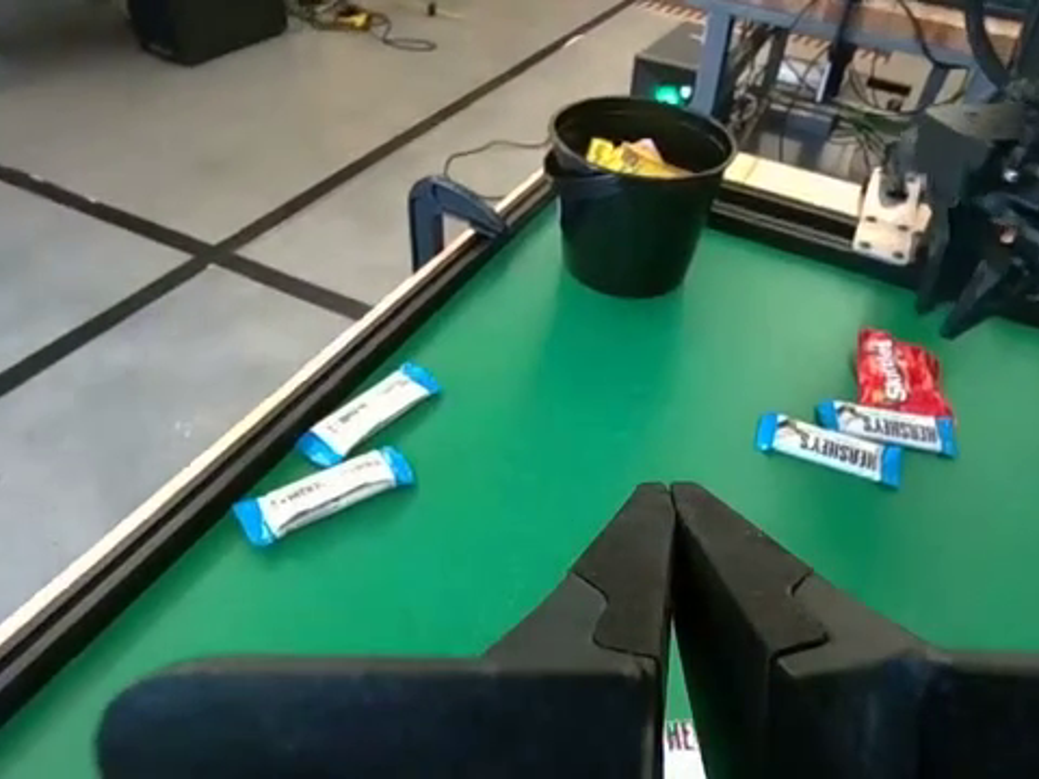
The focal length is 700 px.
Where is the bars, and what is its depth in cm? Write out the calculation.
Pixel: (856, 444)
Opposite edges: (759, 429), (901, 468)
Apparent size = √((901 − 759)² + (468 − 429)²) = 147 px
Physical size ≈ 9.6 cm
Depth = focal length × physical size ÷ apparent size = 700 × 9.6 ÷ 147 = 45.7 cm
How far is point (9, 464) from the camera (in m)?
1.414
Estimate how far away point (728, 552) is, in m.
0.080
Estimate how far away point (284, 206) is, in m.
2.213
